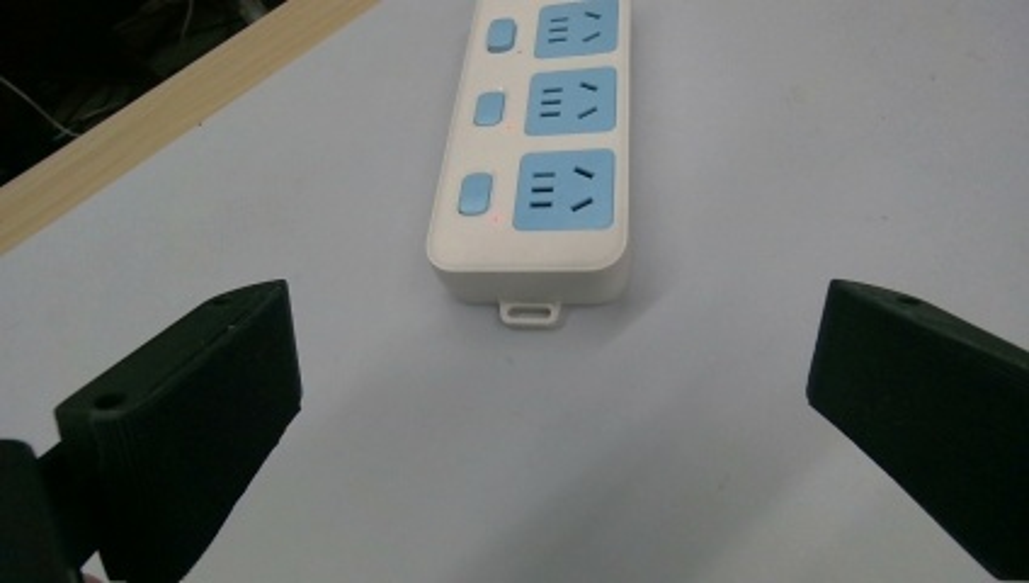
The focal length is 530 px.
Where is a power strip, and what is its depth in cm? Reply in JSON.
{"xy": [527, 246], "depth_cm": 17.9}
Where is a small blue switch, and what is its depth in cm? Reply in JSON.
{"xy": [501, 35], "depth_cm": 22.9}
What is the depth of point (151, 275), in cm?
24.8
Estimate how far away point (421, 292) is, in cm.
21.3
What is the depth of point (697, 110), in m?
0.227
